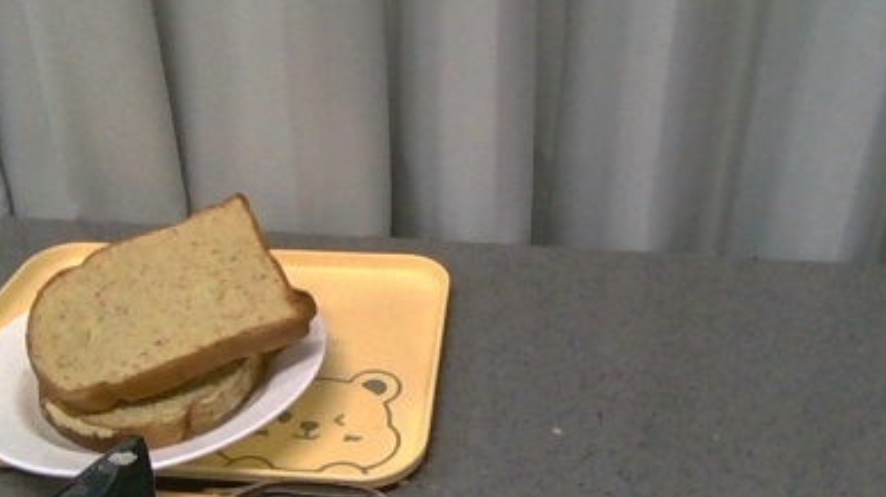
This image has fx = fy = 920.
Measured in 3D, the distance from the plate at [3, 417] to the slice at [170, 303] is 4 in.
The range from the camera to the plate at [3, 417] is 19 in.
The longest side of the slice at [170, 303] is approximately 5 in.
